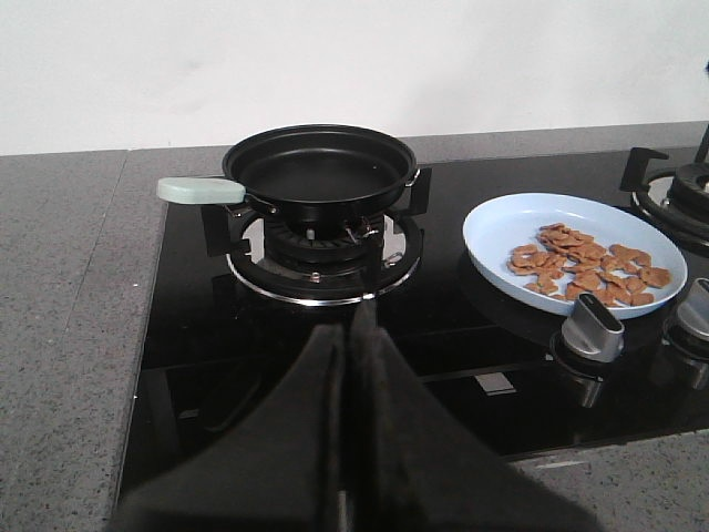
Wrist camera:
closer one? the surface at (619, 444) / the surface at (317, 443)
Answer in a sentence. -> Looking at the surface at (619, 444) and the surface at (317, 443), the camera sits closer to the surface at (317, 443).
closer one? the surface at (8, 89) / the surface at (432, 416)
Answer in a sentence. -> Looking at the surface at (8, 89) and the surface at (432, 416), the camera sits closer to the surface at (432, 416).
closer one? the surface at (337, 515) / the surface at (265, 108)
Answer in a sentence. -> Looking at the surface at (337, 515) and the surface at (265, 108), the camera sits closer to the surface at (337, 515).
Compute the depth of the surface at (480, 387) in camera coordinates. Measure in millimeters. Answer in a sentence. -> The surface at (480, 387) sits 367 mm from the camera.
